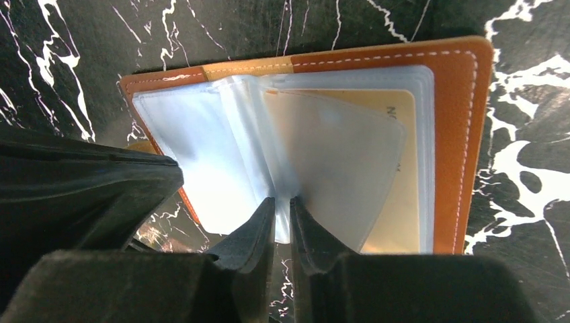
**Question:** I want to know how far the point at (9, 219) is from the camera. Report lengths in cm.
**Answer:** 7.9 cm

**Question:** I need to know which is nearer the camera, the point at (433, 47) or the point at (553, 231).
**Answer:** the point at (433, 47)

**Question:** In this picture, how far from the camera is the point at (249, 144) (cm)?
**Answer:** 13.5 cm

**Question:** Depth estimate for the point at (195, 38), please. Report lengths in cm.
**Answer:** 11.9 cm

**Question:** What's the z-distance of the point at (494, 178) from the camera (cm)?
**Answer:** 10.1 cm

**Question:** What's the depth to the point at (449, 243) (cm)?
**Answer:** 12.1 cm

